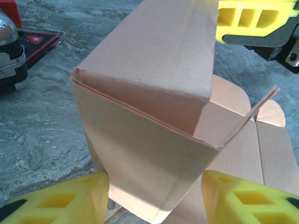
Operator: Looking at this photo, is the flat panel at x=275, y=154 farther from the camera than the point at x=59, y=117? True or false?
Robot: true
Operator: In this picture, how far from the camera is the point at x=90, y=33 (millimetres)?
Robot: 239 millimetres.
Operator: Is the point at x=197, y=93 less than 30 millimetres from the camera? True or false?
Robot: false
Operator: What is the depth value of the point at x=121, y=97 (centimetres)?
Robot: It's about 5.3 centimetres away.
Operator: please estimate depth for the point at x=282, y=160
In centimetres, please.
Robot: That's 20.7 centimetres.
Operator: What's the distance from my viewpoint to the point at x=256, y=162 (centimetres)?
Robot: Roughly 19.2 centimetres.
